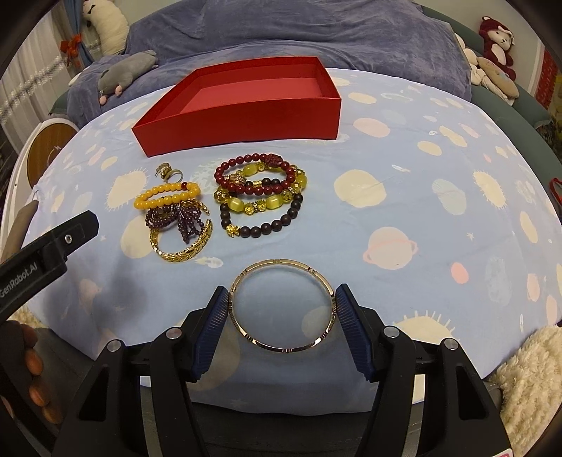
Q: which one is more distant the red box at <246, 116> or the blue planet-print cloth at <439, 218>
A: red box
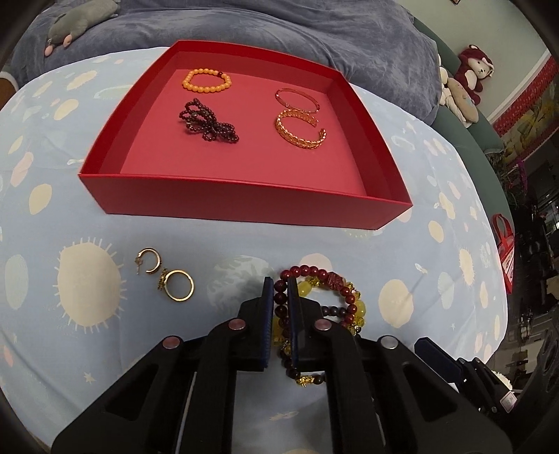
Q: which one is more distant point <174, 211> or point <233, 50>
A: point <233, 50>
